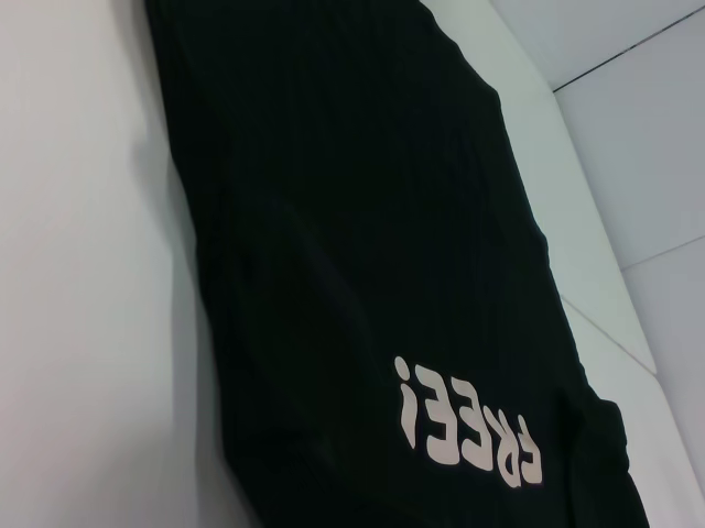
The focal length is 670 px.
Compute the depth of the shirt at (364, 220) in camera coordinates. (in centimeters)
Approx. 39.5 centimeters.
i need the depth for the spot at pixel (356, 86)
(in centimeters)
Approx. 46.3 centimeters.
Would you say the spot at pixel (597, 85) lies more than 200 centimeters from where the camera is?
Nope.
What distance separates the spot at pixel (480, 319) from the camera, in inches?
Approx. 19.0 inches.
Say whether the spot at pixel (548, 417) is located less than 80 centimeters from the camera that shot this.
Yep.
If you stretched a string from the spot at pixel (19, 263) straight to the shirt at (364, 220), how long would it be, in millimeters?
Approx. 223 millimeters.
